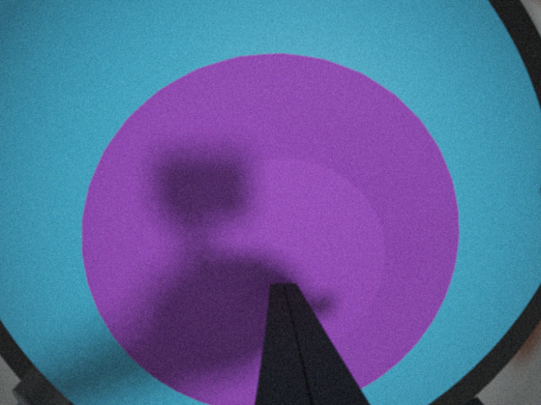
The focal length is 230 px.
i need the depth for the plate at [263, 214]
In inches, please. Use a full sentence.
The camera sees the plate at [263, 214] at a depth of 3.9 in.

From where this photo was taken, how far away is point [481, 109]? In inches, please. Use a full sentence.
The range from the camera to point [481, 109] is 4.0 in.

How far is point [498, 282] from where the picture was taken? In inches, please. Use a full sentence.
Measured from the camera, point [498, 282] is 4.9 in away.

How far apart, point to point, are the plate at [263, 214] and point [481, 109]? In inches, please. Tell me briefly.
Straight-line distance, the plate at [263, 214] to point [481, 109]: 6.3 in.

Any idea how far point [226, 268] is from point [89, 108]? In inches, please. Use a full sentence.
The vector from point [226, 268] to point [89, 108] has a length of 4.3 in.

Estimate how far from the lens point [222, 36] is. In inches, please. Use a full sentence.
In this image, the depth of point [222, 36] is roughly 3.5 in.

